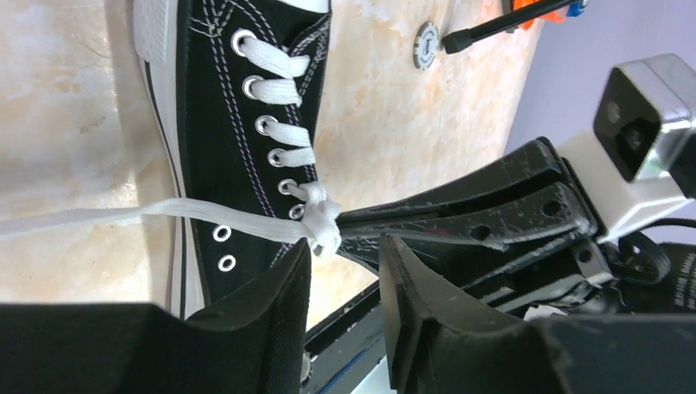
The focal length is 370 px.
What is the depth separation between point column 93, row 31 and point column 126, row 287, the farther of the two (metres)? Around 0.045 m.
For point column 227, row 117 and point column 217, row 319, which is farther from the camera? Point column 227, row 117.
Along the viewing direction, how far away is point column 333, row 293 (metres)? Around 0.350 m.
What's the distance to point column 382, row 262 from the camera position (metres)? Around 0.136 m.
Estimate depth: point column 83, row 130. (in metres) Around 0.139 m.
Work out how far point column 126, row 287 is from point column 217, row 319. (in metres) Around 0.167 m.
